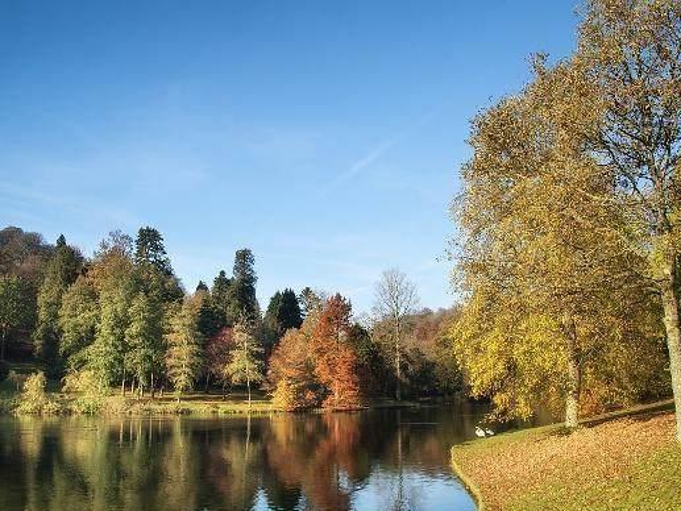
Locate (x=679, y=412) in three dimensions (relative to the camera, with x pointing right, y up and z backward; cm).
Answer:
(1010, -470, -1955)

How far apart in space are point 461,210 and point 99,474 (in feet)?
71.0

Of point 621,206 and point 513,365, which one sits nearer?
point 621,206

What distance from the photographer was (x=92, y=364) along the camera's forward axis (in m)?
77.9

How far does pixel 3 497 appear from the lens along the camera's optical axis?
88.2 ft

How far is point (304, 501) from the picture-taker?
26.1 m

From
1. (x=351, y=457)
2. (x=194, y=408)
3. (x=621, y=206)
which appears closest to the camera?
(x=621, y=206)

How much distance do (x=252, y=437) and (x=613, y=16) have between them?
3916cm

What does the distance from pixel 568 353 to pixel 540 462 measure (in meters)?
5.67

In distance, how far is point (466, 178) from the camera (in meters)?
29.9

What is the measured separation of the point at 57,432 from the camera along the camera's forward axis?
52.7m

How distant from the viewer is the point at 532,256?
22.0 m

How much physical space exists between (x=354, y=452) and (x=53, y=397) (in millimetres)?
45995

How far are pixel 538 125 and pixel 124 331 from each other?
64492 millimetres

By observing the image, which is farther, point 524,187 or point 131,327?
point 131,327

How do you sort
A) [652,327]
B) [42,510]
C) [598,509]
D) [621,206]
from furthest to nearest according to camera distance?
[652,327] → [42,510] → [621,206] → [598,509]

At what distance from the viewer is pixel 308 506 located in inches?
988

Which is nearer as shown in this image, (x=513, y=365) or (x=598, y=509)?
(x=598, y=509)

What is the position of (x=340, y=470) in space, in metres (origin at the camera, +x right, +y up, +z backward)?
(0.01, -10.93, -33.70)

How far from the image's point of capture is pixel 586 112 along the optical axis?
19.9 metres

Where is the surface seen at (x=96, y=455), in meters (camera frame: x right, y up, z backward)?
(-14.48, -11.87, -39.91)

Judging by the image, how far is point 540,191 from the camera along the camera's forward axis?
21.1m

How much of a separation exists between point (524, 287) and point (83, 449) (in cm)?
3202
